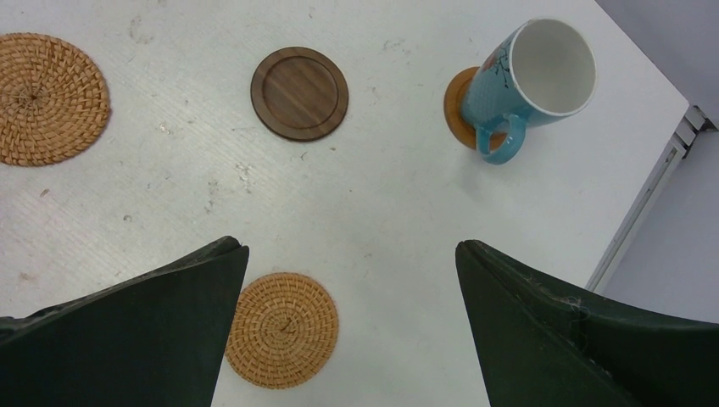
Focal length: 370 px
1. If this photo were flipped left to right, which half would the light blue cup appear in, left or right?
left
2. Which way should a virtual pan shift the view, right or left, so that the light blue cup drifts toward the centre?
right
